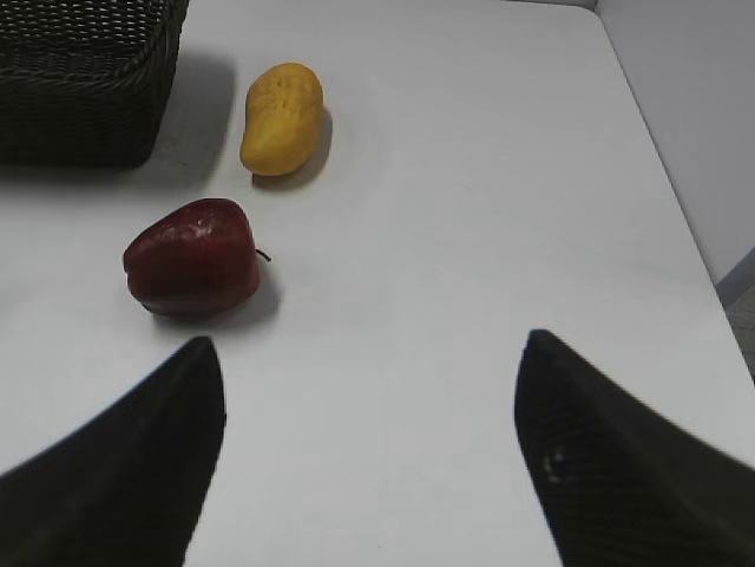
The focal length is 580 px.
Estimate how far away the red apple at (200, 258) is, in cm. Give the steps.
True span ≈ 7.8 cm
Edge pixels: (127, 283), (252, 241)
Apparent span = √((252 − 127)² + (283 − 241)²) = 132 px
Distance = focal length × true span / apparent span = 580 × 7.8 / 132 = 34.3 cm
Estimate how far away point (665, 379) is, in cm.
38.1
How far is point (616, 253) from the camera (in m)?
0.443
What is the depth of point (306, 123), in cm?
44.8
